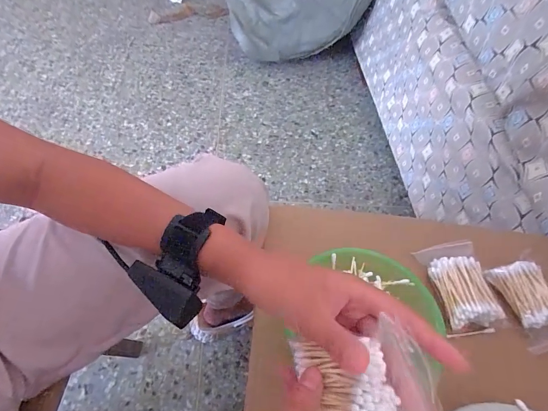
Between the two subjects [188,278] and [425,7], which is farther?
[425,7]

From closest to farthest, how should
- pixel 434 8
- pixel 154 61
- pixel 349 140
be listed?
pixel 434 8, pixel 349 140, pixel 154 61

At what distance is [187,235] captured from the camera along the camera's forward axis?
26.7 cm

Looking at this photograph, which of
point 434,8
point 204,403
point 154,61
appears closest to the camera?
point 204,403

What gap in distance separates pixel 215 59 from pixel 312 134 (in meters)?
0.563

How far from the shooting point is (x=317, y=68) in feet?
4.551

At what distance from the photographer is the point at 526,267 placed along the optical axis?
41.2 cm

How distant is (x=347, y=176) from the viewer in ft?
3.599

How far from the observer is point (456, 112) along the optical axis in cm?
77.3

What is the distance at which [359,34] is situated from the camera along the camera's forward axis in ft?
4.326

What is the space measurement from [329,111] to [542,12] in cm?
74.1

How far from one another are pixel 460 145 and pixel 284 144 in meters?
0.548

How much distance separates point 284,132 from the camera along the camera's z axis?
1180 millimetres

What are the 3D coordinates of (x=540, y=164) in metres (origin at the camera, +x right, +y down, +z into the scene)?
(0.434, -0.067, 0.566)

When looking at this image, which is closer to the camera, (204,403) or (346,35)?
(204,403)

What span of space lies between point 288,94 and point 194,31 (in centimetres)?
57.6

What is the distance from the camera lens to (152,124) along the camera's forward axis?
1.134 metres

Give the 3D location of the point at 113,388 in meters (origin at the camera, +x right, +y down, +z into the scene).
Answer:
(-0.356, 0.405, 0.688)

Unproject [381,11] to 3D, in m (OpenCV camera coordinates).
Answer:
(0.371, -0.683, 1.168)

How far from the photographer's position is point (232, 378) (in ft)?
2.413

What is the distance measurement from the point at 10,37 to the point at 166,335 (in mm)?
1458

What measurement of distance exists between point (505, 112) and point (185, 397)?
870 mm

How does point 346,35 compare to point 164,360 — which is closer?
point 164,360
